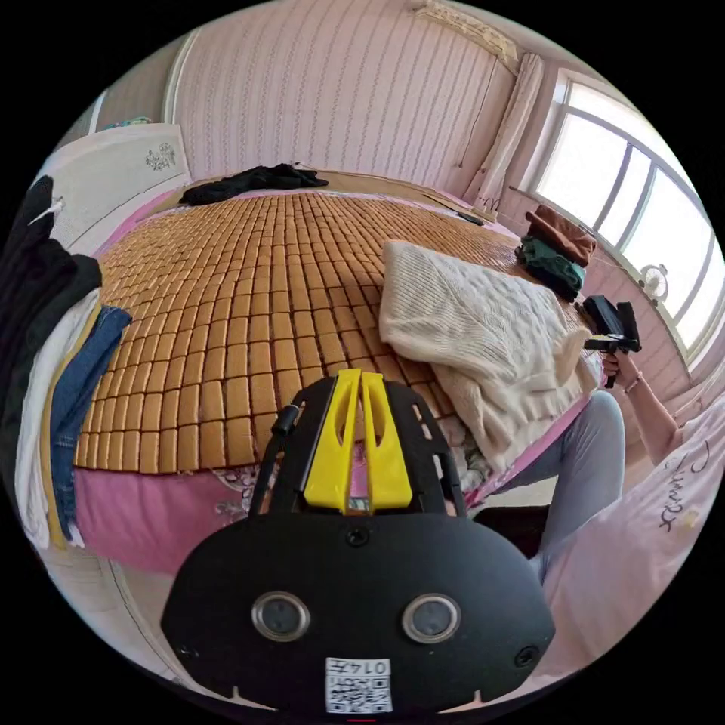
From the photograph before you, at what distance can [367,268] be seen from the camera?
370 mm

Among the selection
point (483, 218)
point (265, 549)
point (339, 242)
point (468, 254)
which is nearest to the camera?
point (265, 549)

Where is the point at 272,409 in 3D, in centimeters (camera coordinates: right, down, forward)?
(-9.1, 3.9, 19.3)

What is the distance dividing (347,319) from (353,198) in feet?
2.705

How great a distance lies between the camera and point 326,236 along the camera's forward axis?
0.434 meters

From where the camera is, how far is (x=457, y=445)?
21.6 centimetres

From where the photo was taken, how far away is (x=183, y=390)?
180 millimetres

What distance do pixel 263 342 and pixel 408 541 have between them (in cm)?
24.6

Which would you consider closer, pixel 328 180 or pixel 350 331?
pixel 350 331

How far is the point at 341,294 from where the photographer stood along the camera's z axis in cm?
30.7

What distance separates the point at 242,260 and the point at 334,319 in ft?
0.795

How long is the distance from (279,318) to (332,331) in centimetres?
7.4

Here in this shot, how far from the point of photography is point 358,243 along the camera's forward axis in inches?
17.48

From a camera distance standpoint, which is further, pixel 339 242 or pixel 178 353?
pixel 339 242

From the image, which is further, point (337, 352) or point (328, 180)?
point (328, 180)

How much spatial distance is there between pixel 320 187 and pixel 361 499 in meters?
1.267

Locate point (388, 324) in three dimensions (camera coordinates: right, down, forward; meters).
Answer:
(0.028, -0.055, 0.252)

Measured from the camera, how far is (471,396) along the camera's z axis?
21.9 centimetres

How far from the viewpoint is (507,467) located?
0.699ft

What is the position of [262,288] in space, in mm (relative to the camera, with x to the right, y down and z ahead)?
(-155, -123, 285)

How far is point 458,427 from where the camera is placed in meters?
0.226

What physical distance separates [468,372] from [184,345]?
35.1 centimetres

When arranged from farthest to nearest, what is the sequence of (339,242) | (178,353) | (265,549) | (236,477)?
(339,242)
(178,353)
(236,477)
(265,549)
